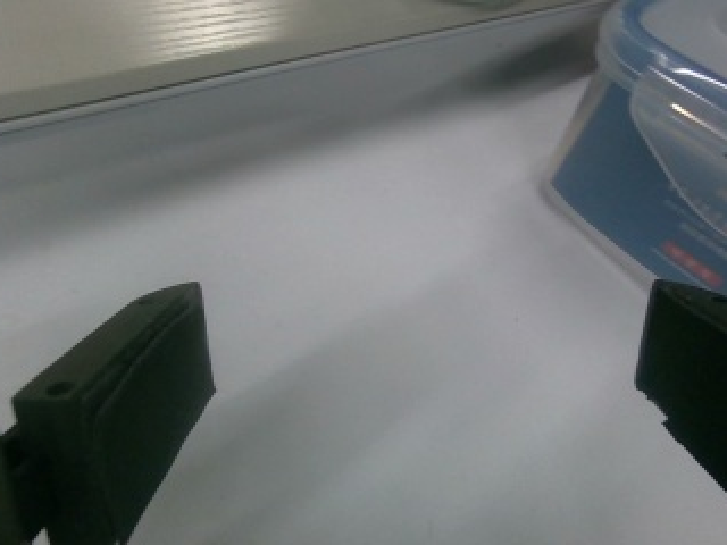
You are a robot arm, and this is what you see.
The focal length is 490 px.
Can you estimate how far the point at <396, 160> is from the point at <378, 119> in mm?
around 19 millimeters
Which object lies further away from the lens, the point at <519, 434> or the point at <378, 119>?
the point at <378, 119>
Which is at less depth: the point at <223, 137> or the point at <535, 164>?
the point at <223, 137>
Please give distance of the point at <535, 164> from the point at <673, 178>. (in mm)
around 60 millimeters
How far does the camera sit from the point at <396, 160> in mm?
around 174 millimeters
depth from camera for the point at <673, 178>
(in mm)
around 133 millimeters
Please tell me the depth of the point at <414, 73> as seen from the camera. (in mm)
around 198 millimeters
